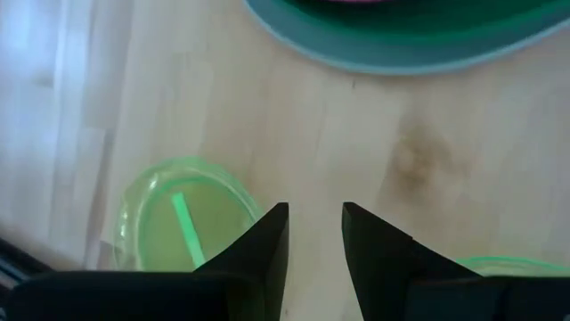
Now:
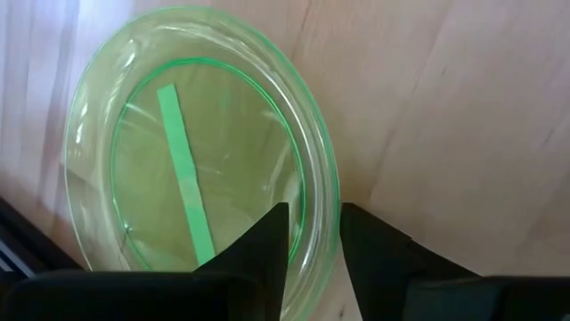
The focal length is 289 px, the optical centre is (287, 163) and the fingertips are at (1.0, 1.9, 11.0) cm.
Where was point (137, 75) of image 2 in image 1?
[158, 189]
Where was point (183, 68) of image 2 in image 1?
[187, 183]
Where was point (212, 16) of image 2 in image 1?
[202, 163]
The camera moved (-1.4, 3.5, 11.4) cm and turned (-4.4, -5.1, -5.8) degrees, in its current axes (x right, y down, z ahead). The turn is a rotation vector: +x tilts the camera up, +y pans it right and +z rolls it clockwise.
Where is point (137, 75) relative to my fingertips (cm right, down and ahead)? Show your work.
Same point in image 1: (158, 189)
Lens distortion: small
Corrected for the turn = (158, 189) rotated by (4.4, 5.1, 5.8) degrees = (187, 155)
Parallax in y = 155 - 75 = 80 px
Pixels from centre = 155 - 163 = -8 px
Depth = (focal length * move down - pixels from centre * move ahead) / parallax = (289 * 3.5 - (-8) * 11.4) / 80 = (1011.5 - (-91.2)) / 80 = 1102.7 / 80 = 13.8 cm
Right of the camera = (x - centre x) * depth / focal length = (137 - 287) * 13.8 / 289 = -7.2 cm
Down from the camera = (y - centre y) * depth / focal length = (75 - 163) * 13.8 / 289 = -4.2 cm
Offset = (right, down, depth) - fingertips = (-7.2, -4.2, 13.8) - (1.0, 1.9, 11.0) = (-8.2, -6.1, 2.8) cm
Between the fingers? no
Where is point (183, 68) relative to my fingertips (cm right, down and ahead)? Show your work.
Same point in image 1: (187, 183)
Lens distortion: small
Corrected for the turn = (187, 183) rotated by (4.4, 5.1, 5.8) degrees = (215, 152)
Parallax in y = 152 - 68 = 84 px
Pixels from centre = 152 - 163 = -11 px
Depth = (focal length * move down - pixels from centre * move ahead) / parallax = (289 * 3.5 - (-11) * 11.4) / 84 = (1011.5 - (-125.4)) / 84 = 1136.9 / 84 = 13.5 cm
Right of the camera = (x - centre x) * depth / focal length = (183 - 287) * 13.5 / 289 = -4.9 cm
Down from the camera = (y - centre y) * depth / focal length = (68 - 163) * 13.5 / 289 = -4.4 cm
Offset = (right, down, depth) - fingertips = (-4.9, -4.4, 13.5) - (1.0, 1.9, 11.0) = (-5.9, -6.3, 2.5) cm
Between the fingers? no
